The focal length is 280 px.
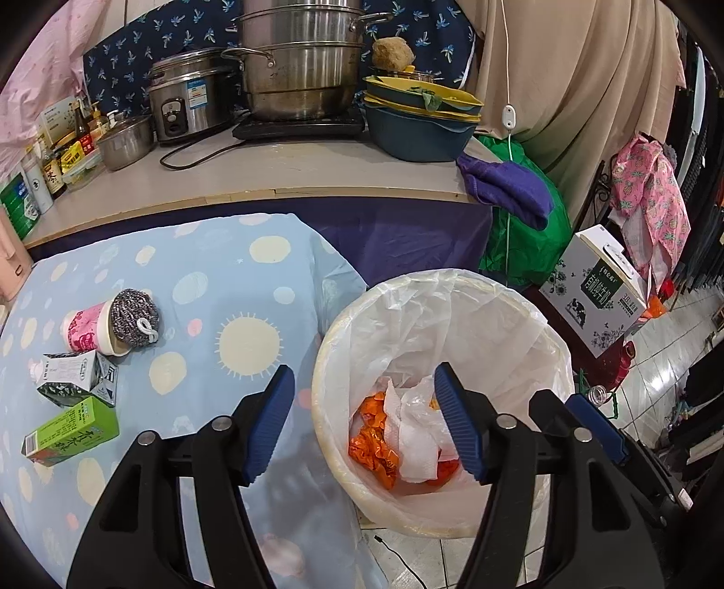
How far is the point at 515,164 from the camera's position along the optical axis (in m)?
0.467

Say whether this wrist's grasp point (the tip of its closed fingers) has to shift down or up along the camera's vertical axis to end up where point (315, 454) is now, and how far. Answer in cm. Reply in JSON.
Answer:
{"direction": "down", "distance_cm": 9.3}

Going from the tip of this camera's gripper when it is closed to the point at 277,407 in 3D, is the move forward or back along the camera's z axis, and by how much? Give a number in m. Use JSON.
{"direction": "back", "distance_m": 0.038}

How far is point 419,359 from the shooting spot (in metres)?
0.380

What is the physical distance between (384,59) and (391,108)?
0.261 metres

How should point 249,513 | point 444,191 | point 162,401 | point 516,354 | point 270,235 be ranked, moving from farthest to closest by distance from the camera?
point 444,191, point 270,235, point 516,354, point 162,401, point 249,513

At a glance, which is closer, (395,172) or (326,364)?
(326,364)

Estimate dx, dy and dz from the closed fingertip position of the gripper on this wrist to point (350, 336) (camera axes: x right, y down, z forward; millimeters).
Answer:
(-11, 3, 117)

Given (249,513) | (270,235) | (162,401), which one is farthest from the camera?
(270,235)

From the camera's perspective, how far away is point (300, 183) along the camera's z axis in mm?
386

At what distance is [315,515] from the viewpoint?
160 millimetres

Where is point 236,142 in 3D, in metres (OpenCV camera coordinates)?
(-0.287, -0.344, 0.518)

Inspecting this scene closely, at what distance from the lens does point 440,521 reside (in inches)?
5.70

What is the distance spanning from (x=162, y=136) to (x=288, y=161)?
17.50 inches

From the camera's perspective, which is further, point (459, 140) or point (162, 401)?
point (459, 140)

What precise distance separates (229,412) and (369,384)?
0.653 ft

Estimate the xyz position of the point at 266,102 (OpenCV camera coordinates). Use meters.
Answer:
(-0.202, -0.401, 0.457)

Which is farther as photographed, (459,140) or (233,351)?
(459,140)

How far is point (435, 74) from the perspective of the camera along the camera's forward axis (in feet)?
1.976

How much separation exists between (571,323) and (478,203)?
0.482 m

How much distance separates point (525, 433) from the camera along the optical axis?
0.211 feet

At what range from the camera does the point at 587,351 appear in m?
0.564

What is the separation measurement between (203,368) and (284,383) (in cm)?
17.3

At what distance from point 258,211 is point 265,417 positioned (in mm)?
380

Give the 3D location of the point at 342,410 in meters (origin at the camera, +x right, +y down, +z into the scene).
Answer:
(-0.019, 0.107, 0.239)

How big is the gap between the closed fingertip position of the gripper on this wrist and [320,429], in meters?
0.085

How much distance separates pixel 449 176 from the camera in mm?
447
